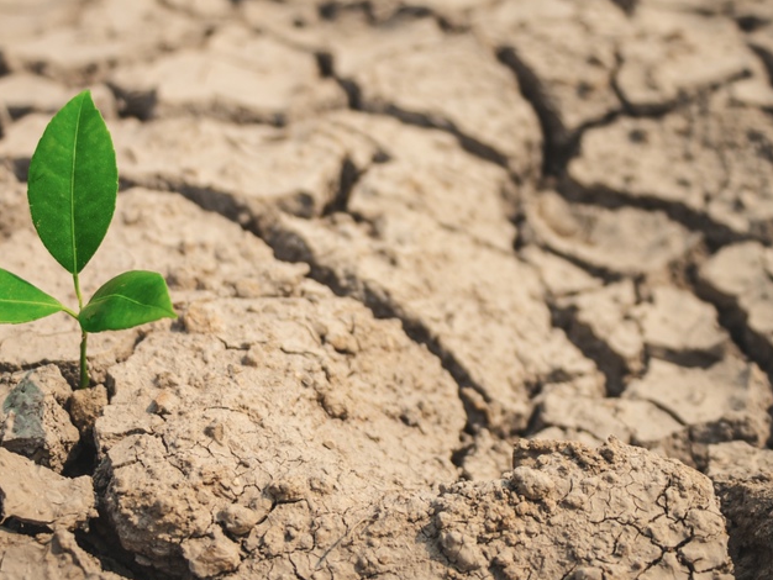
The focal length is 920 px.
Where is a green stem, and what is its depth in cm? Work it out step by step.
Pixel: (82, 336)
Edges: (78, 272), (85, 388)
Size in the image = sqrt((85 - 78)^2 + (388 - 272)^2) = 116 px
Physical size ≈ 4.4 cm
Depth = focal length * physical size / size in the image = 920 * 4.4 / 116 = 34.9 cm
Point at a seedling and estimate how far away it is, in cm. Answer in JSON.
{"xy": [62, 232], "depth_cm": 35.1}
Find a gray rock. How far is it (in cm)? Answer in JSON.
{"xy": [38, 493], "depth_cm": 34.2}
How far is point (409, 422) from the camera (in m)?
0.409
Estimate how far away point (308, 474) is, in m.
0.362
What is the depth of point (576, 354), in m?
0.466
